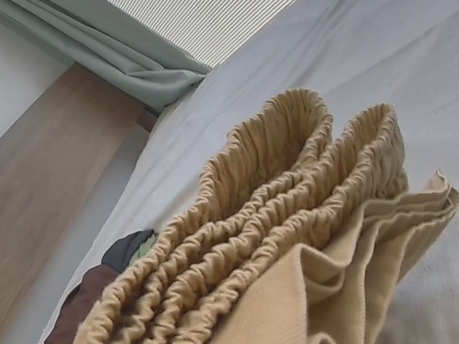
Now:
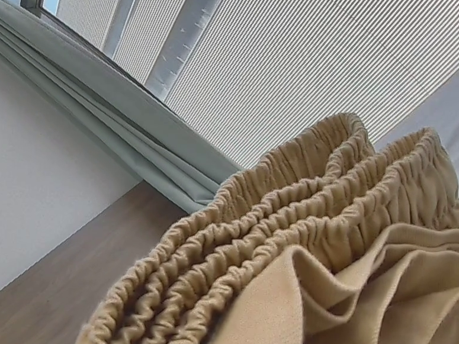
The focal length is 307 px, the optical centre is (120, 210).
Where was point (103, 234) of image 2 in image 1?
[45, 115]
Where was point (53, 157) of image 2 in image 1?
out of view
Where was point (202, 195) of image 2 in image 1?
[132, 68]
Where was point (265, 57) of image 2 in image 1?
out of view
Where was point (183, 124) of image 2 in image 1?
[107, 3]
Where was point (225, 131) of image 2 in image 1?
[148, 7]
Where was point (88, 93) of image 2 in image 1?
out of view
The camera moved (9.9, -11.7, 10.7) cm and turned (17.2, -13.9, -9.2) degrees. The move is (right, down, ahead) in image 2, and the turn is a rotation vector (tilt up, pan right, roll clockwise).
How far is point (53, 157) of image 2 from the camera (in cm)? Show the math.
Match in image 1: out of view, so can't triangulate
Depth ≈ 133.2 cm
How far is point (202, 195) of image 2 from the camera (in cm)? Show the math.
Match in image 1: (132, 68)
Lens distortion: too large to triangulate
Depth ≈ 114.7 cm
